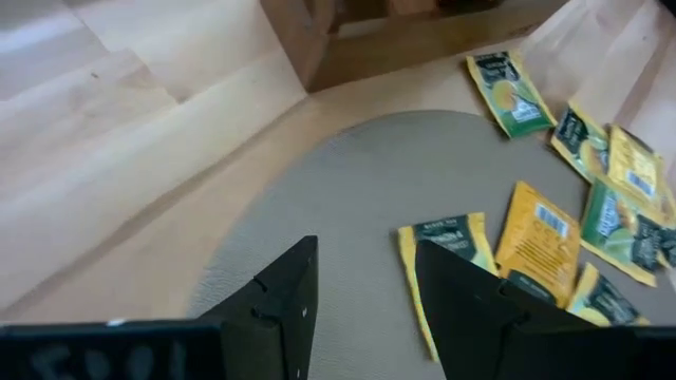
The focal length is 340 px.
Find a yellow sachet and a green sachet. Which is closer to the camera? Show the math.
Yellow sachet: at (539, 251), depth ≈ 23.2 cm
Green sachet: at (520, 110), depth ≈ 27.0 cm
Compare the depths: 23.2 < 27.0
Answer: yellow sachet
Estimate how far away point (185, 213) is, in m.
0.17
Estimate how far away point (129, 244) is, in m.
0.16
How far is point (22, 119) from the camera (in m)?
0.16
